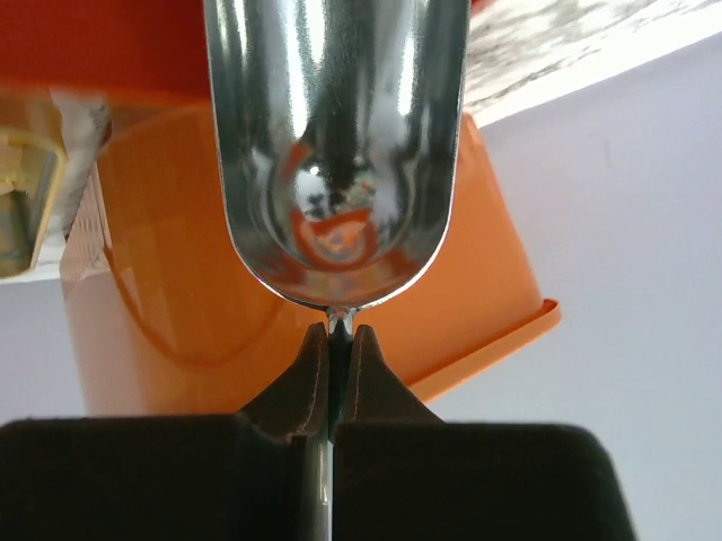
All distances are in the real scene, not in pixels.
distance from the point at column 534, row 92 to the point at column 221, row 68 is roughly 34.4 centimetres
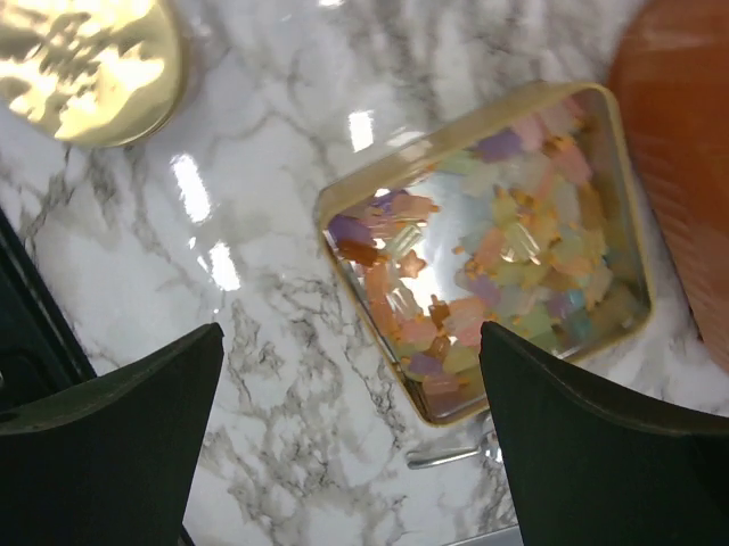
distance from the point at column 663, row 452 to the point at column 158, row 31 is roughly 22.4 centimetres
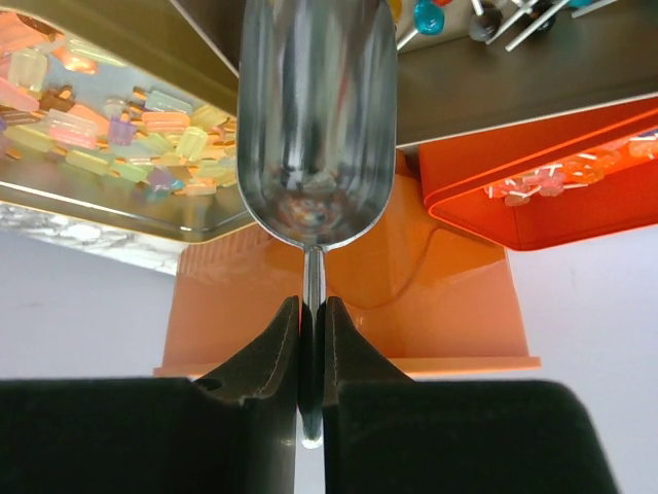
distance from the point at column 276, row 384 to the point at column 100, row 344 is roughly 65.6 centimetres
